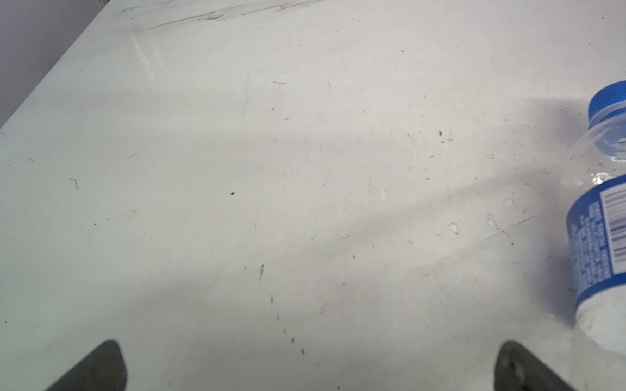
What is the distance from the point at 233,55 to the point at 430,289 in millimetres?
214

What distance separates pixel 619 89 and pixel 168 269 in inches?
9.30

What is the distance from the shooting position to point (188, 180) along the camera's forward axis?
0.700 feet

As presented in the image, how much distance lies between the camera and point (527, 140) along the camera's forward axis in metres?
0.210

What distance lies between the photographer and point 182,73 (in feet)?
0.891

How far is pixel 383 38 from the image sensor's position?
0.277 m

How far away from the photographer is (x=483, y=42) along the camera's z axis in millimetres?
266

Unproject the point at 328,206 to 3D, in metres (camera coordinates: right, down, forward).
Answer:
(0.008, 0.004, 0.196)

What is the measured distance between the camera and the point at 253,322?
0.167 meters

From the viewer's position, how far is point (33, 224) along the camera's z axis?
206 mm

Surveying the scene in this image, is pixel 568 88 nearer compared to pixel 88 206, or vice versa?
pixel 88 206

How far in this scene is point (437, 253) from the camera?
17.7 cm

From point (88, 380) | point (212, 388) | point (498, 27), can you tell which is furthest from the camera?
point (498, 27)

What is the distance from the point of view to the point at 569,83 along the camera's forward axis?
0.768ft

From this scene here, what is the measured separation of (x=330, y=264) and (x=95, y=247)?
0.122 m

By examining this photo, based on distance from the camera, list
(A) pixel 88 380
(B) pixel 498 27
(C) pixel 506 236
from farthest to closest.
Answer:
(B) pixel 498 27
(C) pixel 506 236
(A) pixel 88 380

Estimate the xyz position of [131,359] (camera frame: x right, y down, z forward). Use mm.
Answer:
(-77, 64, 163)

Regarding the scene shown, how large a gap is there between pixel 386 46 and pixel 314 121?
0.092 meters

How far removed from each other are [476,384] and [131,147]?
0.220m

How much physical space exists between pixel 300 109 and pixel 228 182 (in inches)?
2.68

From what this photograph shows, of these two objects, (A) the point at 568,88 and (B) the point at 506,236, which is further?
(A) the point at 568,88

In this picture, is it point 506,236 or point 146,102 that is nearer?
point 506,236

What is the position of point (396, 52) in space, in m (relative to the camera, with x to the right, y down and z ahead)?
(0.063, -0.101, 0.266)
